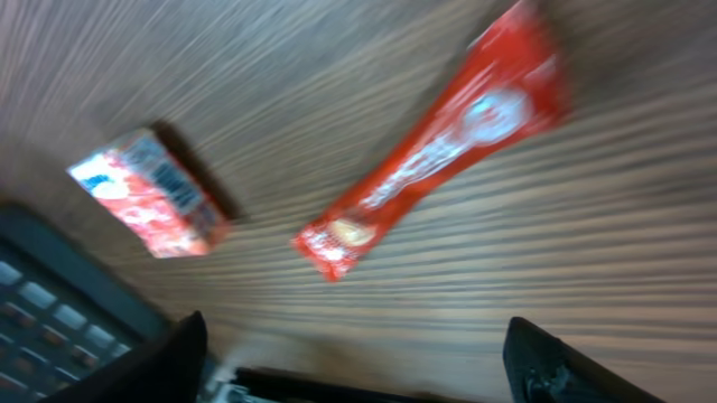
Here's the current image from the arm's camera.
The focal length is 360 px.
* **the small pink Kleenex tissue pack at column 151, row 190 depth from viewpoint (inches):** 7.1
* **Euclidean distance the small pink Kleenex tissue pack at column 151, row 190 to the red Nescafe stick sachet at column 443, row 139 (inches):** 5.8
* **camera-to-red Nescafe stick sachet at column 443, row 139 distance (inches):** 4.4
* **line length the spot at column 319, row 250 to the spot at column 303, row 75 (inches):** 3.6
